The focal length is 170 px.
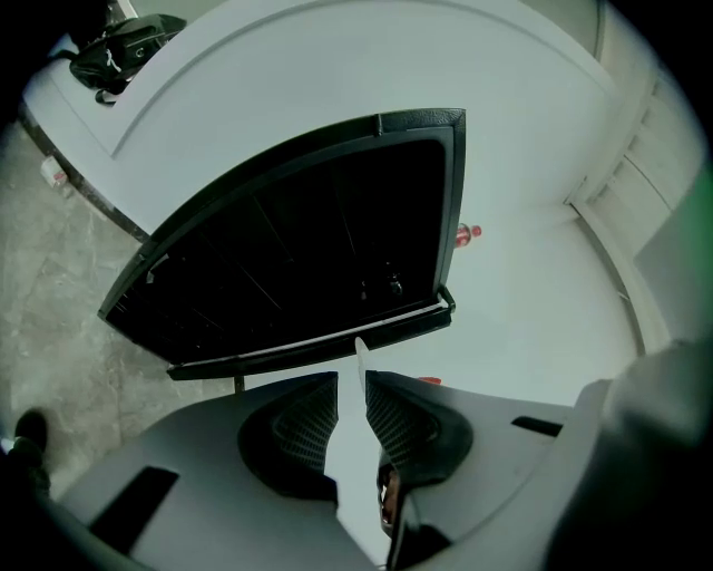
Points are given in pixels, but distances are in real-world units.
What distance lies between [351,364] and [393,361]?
0.615ft

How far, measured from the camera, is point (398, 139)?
0.15 metres

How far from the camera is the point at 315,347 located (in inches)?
15.50

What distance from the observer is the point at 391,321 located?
0.40m

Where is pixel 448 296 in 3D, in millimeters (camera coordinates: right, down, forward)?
(223, 22, 380)

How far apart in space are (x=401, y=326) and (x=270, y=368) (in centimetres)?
36.8

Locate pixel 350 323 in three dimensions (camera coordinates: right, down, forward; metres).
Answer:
(-0.015, 0.089, 0.402)

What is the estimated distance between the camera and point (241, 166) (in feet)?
0.46

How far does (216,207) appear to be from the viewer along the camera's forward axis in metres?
0.16

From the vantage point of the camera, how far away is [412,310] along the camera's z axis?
15.52 inches

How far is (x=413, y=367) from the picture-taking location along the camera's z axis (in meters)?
0.67

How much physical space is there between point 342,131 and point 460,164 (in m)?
0.16

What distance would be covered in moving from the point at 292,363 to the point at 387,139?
48.3cm

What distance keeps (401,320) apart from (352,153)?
34.7 cm

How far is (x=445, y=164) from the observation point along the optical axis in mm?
177

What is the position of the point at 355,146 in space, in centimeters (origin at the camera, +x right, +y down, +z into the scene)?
(-0.1, -15.3, 15.2)

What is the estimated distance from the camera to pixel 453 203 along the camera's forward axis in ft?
0.73
